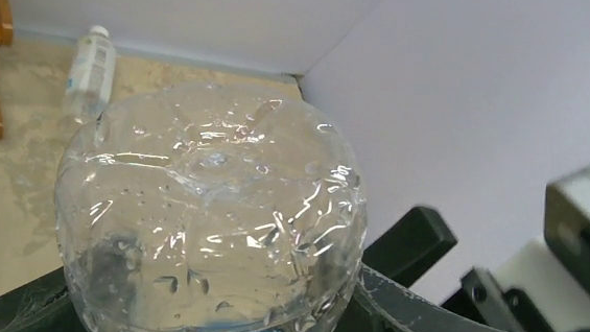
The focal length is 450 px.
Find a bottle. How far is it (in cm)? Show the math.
Location: (92, 73)
Edges: (68, 77), (111, 85)
Span in pixels = sqrt((111 - 68)^2 + (85 - 77)^2) = 44 px
Actual span: about 5.9 cm
Distance = focal length * actual span / span in pixels = 450 * 5.9 / 44 = 60.3 cm
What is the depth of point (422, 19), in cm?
79.7
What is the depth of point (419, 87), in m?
0.80
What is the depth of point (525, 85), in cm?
65.7
